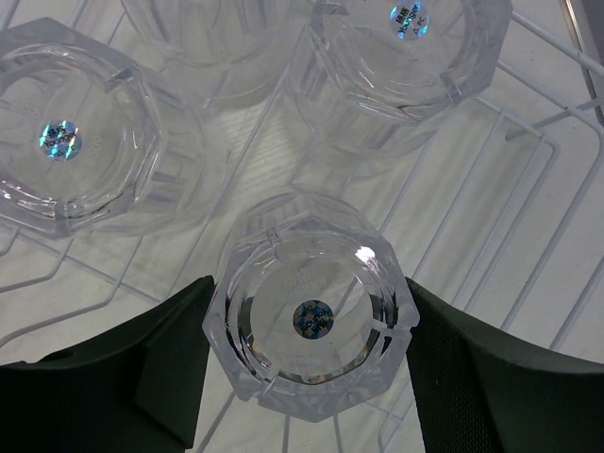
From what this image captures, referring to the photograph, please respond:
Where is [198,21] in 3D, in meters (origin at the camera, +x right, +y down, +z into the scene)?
(-0.040, -0.075, 0.131)

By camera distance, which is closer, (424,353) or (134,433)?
(134,433)

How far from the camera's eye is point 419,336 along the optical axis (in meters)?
0.117

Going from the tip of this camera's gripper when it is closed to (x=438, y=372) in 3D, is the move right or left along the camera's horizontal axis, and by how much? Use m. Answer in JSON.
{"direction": "right", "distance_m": 0.037}

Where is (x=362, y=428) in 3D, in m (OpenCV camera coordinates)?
(0.036, 0.134, 0.252)

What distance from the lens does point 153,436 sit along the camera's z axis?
0.284ft

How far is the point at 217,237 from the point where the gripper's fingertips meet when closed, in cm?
9.9

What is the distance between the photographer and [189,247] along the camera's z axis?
0.754 ft

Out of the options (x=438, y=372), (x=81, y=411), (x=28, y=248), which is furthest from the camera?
(x=28, y=248)

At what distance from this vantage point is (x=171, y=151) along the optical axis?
12.8 centimetres

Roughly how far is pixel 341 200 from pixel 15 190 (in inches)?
6.37

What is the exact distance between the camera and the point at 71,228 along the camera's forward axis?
0.120m

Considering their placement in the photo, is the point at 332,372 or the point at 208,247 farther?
the point at 208,247

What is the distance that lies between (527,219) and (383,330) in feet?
0.595

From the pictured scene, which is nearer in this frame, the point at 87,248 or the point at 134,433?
the point at 134,433

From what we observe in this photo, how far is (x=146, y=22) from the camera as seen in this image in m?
0.138

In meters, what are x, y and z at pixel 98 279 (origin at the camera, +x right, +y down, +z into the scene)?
(-0.130, 0.029, 0.228)

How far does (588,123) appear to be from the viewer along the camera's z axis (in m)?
0.242

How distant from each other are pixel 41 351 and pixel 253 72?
216 mm

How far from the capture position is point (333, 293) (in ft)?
0.393

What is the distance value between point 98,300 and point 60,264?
3.1 cm

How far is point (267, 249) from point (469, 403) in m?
0.066

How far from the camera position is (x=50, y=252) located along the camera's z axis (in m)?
0.223

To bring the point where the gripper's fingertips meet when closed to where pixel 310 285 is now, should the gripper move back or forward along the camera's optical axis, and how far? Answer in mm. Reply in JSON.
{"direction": "back", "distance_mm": 31}

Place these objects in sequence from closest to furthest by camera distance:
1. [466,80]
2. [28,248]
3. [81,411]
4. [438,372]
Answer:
[81,411]
[438,372]
[466,80]
[28,248]

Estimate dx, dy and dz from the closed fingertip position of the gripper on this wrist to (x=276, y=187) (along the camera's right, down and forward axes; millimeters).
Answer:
(-19, -46, 80)
